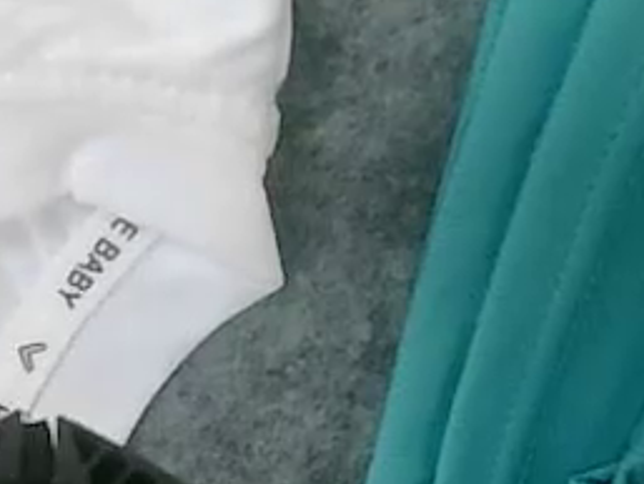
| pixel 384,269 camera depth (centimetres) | 17.7 |
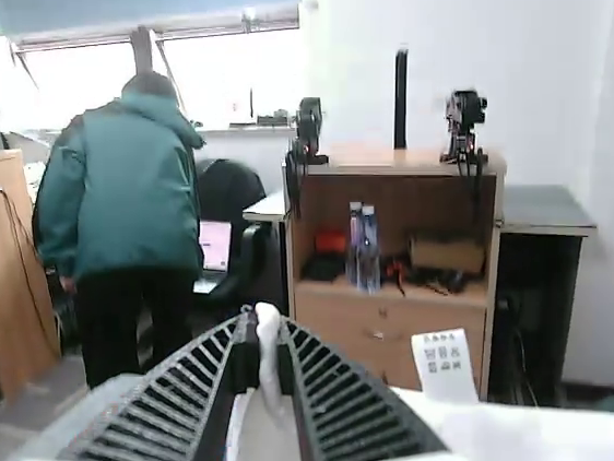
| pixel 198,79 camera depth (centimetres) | 233.4 |
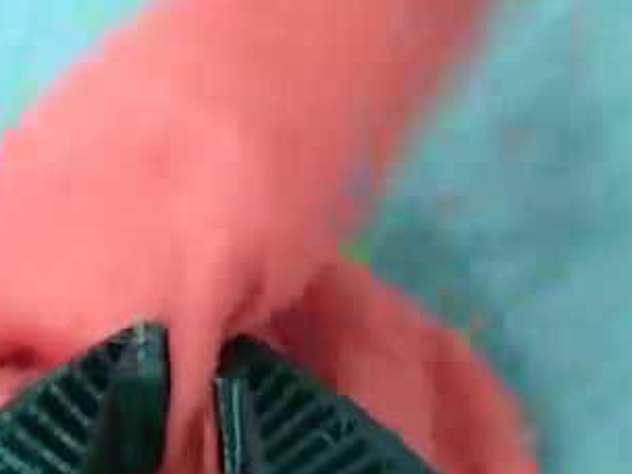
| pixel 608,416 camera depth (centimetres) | 27.1 |
